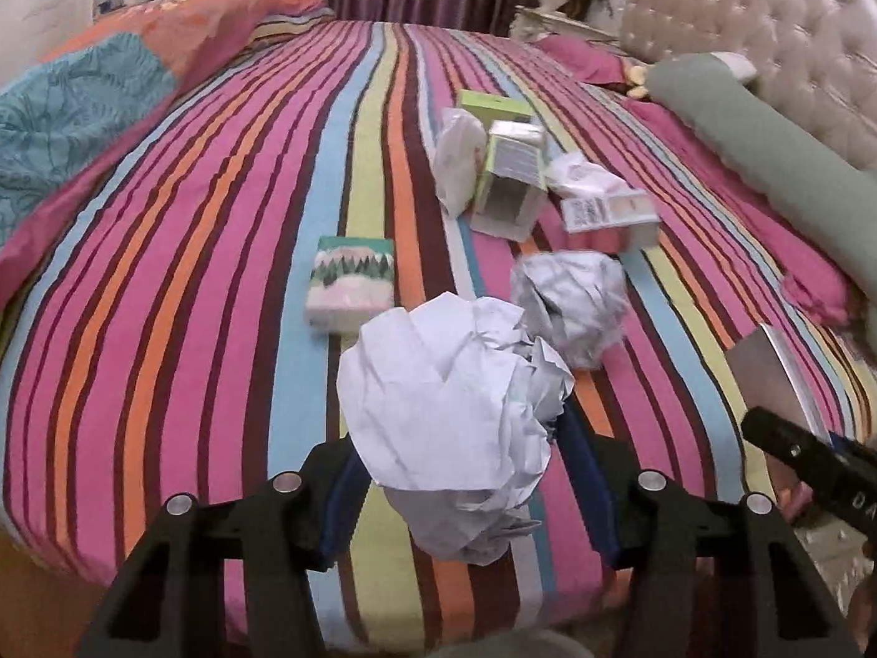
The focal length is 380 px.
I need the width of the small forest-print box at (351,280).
roughly 5 centimeters
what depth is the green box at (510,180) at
roughly 28 centimeters
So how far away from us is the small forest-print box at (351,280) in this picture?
roughly 22 centimeters
